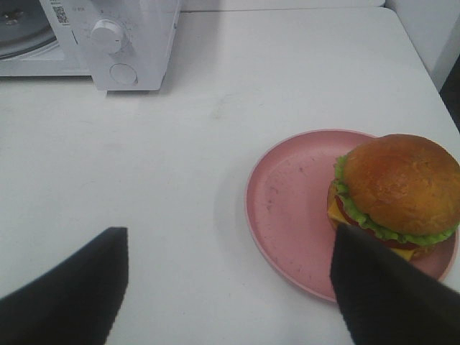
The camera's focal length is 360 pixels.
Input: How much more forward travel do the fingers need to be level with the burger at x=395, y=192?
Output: 165mm
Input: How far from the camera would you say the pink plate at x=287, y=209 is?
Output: 399mm
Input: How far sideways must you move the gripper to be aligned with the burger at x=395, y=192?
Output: right: 141mm
